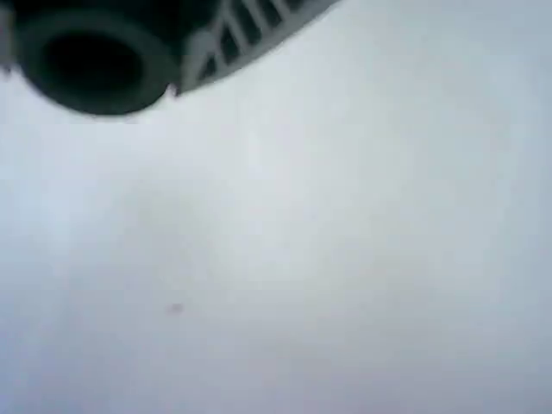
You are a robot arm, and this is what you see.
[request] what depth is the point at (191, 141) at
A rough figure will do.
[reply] About 18 centimeters
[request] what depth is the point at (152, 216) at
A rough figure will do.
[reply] About 19 centimeters
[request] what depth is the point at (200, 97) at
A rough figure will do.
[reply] About 17 centimeters
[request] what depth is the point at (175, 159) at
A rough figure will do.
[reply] About 18 centimeters
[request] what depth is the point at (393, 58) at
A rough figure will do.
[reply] About 16 centimeters
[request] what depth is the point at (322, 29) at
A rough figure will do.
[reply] About 16 centimeters
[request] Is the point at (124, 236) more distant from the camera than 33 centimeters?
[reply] No
